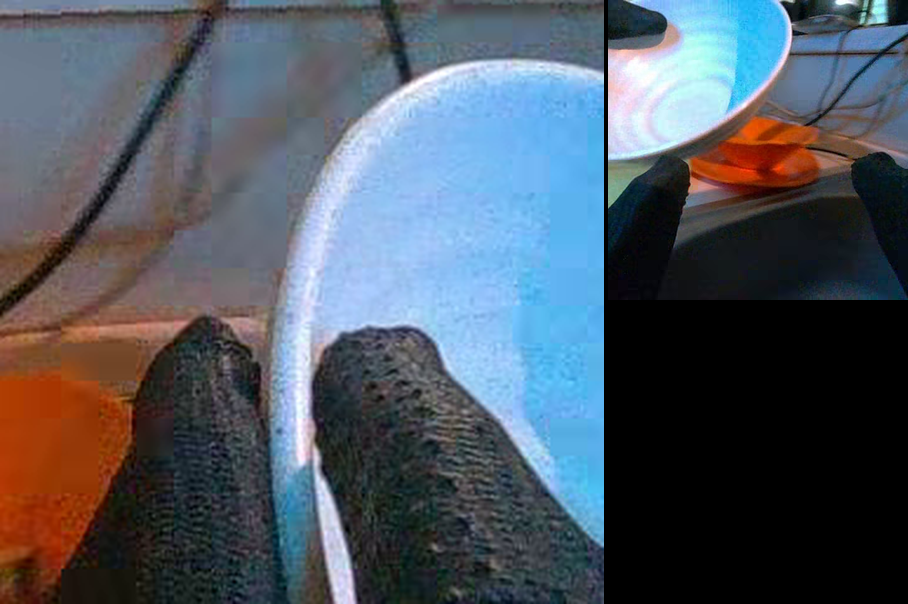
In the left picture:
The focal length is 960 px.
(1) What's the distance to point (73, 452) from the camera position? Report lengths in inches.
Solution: 15.1 in
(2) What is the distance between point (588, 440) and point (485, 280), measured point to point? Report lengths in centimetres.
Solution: 4.0 cm
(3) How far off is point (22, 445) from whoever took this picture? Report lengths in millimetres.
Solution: 388 mm
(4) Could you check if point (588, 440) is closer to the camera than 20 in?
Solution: Yes
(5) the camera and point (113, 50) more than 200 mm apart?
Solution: Yes
